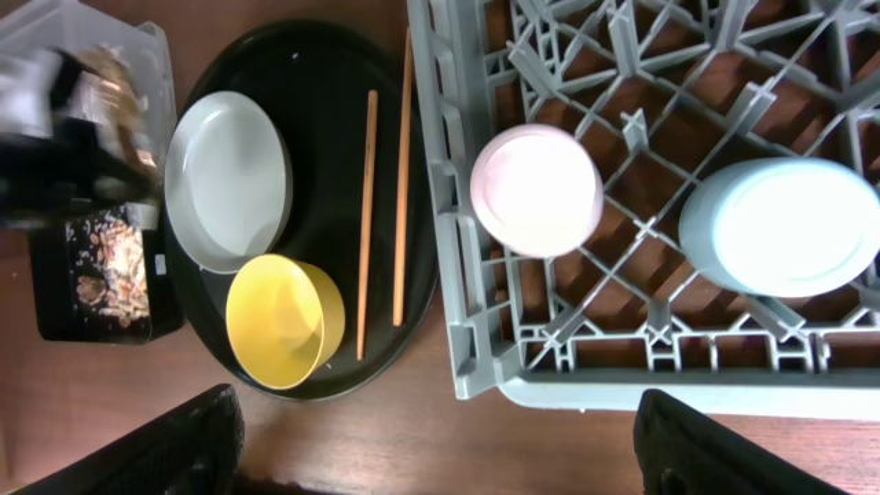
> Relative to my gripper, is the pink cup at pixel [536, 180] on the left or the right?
The pink cup at pixel [536, 180]? right.
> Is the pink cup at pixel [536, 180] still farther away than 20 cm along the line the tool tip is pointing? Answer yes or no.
No.
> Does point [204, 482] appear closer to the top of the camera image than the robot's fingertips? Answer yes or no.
No.
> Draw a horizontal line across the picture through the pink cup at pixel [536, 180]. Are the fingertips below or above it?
In the picture, the fingertips are below the pink cup at pixel [536, 180].
